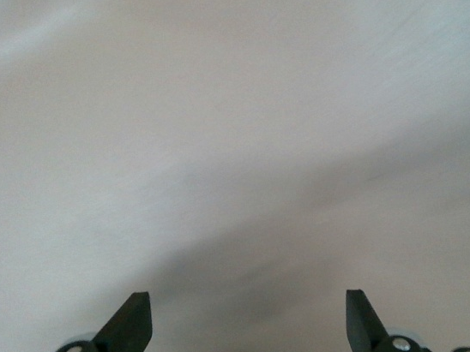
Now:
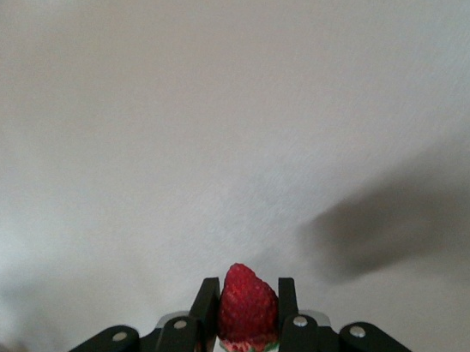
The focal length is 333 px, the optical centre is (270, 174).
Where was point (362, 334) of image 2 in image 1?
on the gripper
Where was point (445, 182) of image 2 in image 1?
[229, 246]
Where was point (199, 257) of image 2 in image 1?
[71, 283]
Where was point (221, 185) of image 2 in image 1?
[92, 234]
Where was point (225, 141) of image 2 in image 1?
[98, 205]
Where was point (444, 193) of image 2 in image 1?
[229, 252]
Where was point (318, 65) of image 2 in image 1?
[163, 168]
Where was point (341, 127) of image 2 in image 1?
[175, 208]
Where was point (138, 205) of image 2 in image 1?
[18, 242]
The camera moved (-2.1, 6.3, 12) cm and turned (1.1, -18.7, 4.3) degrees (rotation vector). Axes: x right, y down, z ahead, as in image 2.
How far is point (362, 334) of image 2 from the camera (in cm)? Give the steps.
In image 1: it moves with the camera, so can't triangulate
Estimated depth ≈ 10.6 cm
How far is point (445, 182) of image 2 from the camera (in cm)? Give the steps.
In image 1: (229, 246)
Lens distortion: small
With the camera's turn undone = (229, 246) rotated by (-1.1, 18.7, -4.3) degrees = (345, 253)
Parallax in x = 345 - 445 = -100 px
Pixels from centre = 345 - 270 = 75 px
Depth = (focal length · move right - pixels from centre · move ahead) / parallax = (333 · (-2.1) - 75 · 12) / (-100) = (-699.3 - 900) / (-100) = -1599.3 / (-100) = 16.0 cm
